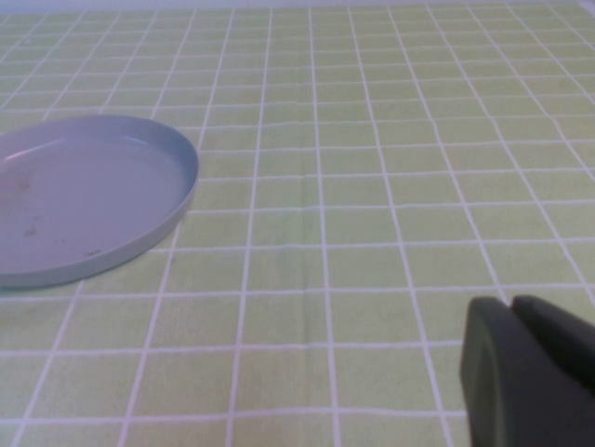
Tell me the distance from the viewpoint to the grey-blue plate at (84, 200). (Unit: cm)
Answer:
~42.8 centimeters
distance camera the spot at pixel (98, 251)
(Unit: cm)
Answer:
~38.1 centimeters
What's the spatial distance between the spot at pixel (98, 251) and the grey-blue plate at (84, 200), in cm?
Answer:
~6.6 centimeters
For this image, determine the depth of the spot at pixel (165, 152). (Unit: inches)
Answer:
~18.8 inches
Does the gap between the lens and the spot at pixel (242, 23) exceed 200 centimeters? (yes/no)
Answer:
no
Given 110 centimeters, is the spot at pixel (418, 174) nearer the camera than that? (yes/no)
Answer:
yes
